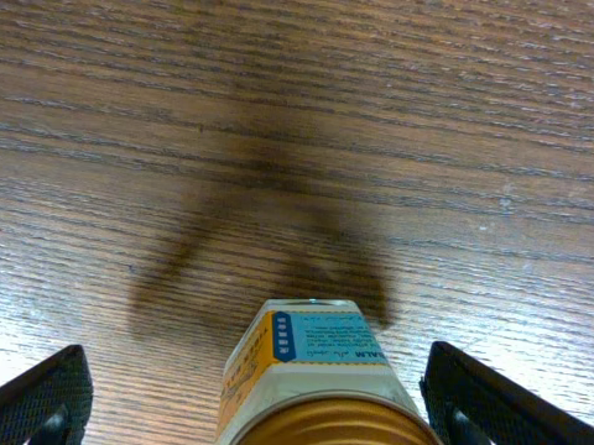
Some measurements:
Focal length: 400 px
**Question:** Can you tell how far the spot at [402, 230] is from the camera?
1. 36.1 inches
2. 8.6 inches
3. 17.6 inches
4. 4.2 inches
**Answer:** 4

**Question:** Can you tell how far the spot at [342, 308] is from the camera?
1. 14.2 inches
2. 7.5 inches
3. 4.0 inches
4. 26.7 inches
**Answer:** 3

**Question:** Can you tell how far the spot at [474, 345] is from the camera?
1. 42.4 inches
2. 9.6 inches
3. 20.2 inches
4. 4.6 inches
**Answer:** 4

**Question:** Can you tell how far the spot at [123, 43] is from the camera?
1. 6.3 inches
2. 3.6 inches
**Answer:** 2

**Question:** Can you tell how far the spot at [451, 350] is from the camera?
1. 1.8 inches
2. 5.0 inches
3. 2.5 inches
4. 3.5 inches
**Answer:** 4

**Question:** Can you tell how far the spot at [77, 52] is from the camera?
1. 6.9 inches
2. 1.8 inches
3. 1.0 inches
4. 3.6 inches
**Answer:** 4

